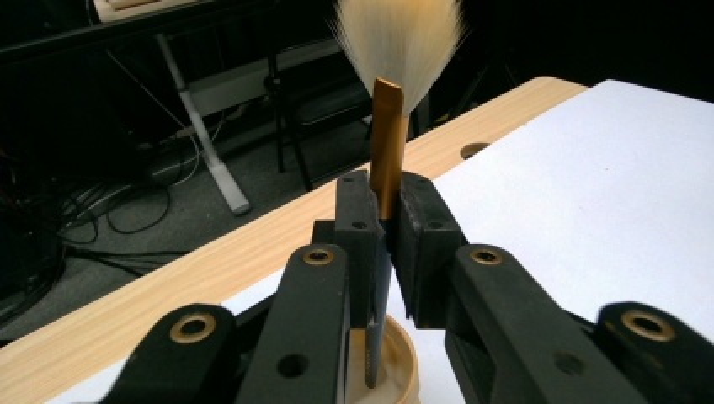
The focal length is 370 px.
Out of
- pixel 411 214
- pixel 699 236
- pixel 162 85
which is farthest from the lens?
pixel 162 85

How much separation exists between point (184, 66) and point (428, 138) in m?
1.44

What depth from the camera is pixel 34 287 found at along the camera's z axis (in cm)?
119.4

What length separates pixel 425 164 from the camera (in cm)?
45.2

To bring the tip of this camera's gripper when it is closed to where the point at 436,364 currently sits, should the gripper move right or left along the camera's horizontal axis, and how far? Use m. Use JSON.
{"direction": "right", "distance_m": 0.045}

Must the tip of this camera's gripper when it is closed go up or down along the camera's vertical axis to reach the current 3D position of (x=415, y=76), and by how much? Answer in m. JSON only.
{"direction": "up", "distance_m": 0.031}

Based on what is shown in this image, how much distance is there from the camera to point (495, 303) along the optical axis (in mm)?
61

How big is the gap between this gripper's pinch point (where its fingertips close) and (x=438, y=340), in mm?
186

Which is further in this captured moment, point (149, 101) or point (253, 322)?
point (149, 101)

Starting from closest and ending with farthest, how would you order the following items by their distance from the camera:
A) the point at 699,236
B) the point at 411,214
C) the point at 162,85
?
the point at 411,214 → the point at 699,236 → the point at 162,85

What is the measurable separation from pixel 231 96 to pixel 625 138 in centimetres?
141.0

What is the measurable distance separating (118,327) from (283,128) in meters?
1.01

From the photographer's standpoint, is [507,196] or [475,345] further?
[507,196]

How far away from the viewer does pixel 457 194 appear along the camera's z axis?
37.7cm

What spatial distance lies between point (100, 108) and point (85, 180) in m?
0.39

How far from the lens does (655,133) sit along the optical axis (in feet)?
1.37

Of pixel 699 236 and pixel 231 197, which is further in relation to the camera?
pixel 231 197

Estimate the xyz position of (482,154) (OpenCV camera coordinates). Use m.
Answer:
(0.145, -0.056, 0.422)

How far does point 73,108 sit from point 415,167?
143.3cm

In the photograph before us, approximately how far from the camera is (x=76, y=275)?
4.081 ft

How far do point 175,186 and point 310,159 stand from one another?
0.60 meters

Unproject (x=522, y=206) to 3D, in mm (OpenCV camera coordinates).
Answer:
(161, 4, 355)

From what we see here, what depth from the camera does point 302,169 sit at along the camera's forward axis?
1.15m

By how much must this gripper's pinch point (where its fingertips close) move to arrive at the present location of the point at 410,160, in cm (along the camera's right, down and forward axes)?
(5.7, -5.5, 35.1)

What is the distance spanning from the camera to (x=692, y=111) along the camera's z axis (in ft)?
1.45

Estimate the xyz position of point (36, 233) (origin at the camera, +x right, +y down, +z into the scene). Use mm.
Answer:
(-1110, 106, 1255)

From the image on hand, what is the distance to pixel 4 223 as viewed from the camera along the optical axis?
3.815 feet
